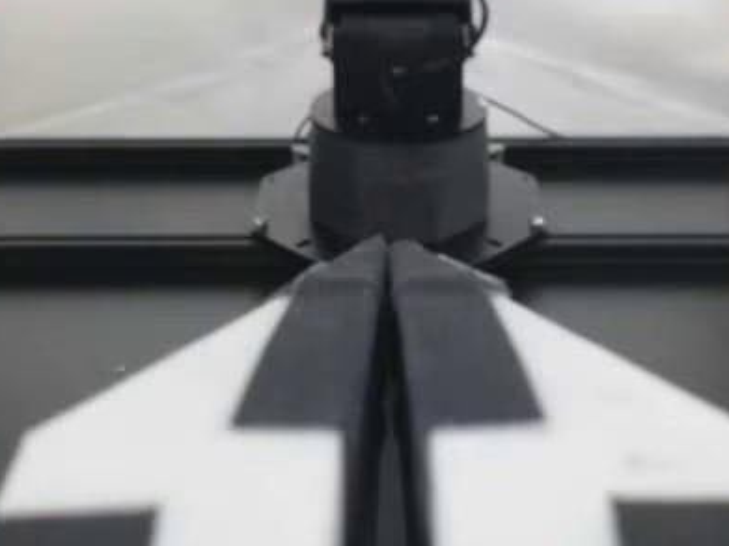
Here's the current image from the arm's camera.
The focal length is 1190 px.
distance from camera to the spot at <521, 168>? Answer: I'd estimate 92.7 cm.
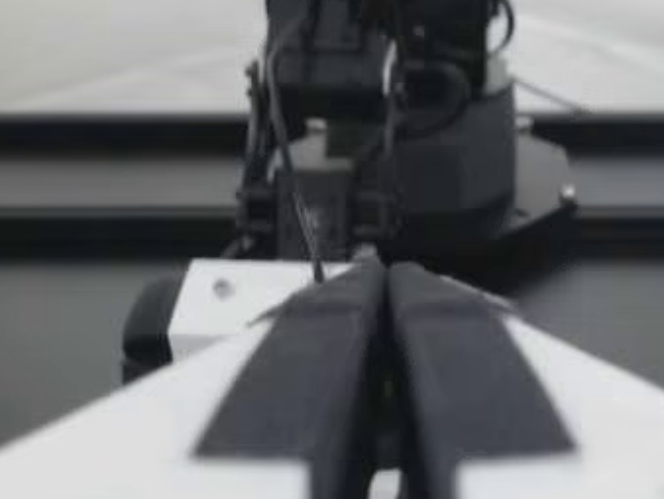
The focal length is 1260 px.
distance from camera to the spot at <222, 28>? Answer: I'd estimate 99.9 cm.
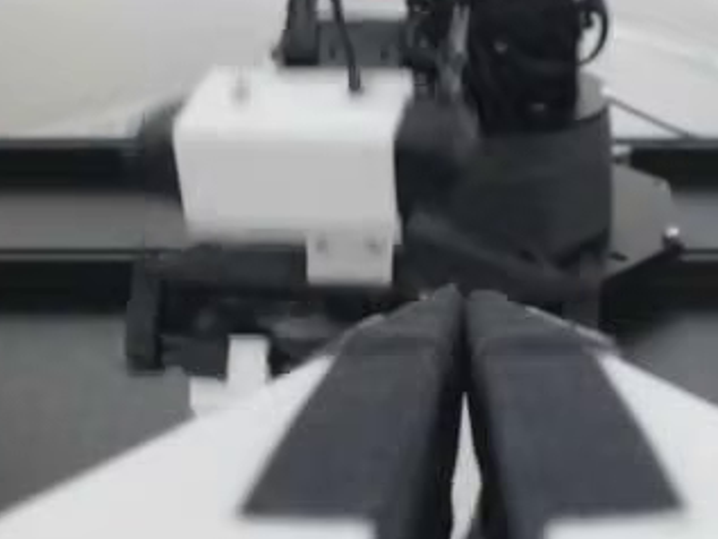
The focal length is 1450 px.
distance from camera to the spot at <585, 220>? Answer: I'd estimate 73.9 cm.
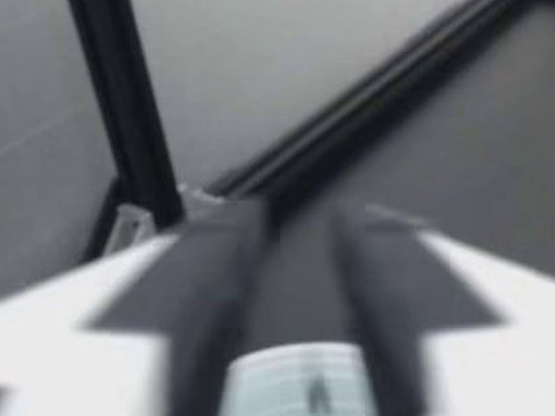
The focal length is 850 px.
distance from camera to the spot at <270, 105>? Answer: I'd estimate 48.9 cm.
